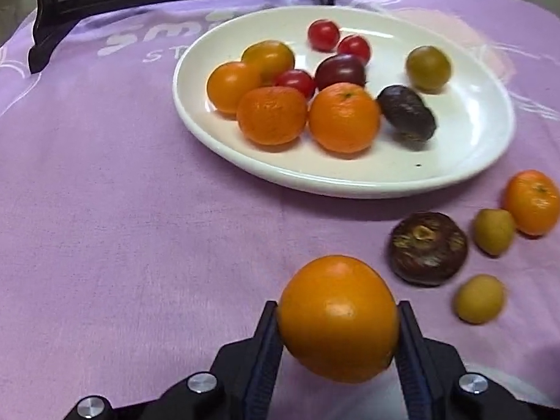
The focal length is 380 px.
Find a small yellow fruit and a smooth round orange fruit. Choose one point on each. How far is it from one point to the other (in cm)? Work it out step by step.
Small yellow fruit: pixel (479, 302), depth ≈ 17.1 cm
Smooth round orange fruit: pixel (272, 117), depth ≈ 21.2 cm
Difference across the image ≈ 14.7 cm
Depth difference = 21.2 - 17.1 = 4.1 cm
Total distance = sqrt(difference across the image^2 + depth difference^2) = sqrt(14.7^2 + 4.1^2) = 15.3 cm
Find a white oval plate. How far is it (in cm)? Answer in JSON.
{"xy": [472, 109], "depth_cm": 28.6}
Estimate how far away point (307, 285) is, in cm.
10.3
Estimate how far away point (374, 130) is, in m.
0.23
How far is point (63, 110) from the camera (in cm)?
24.9
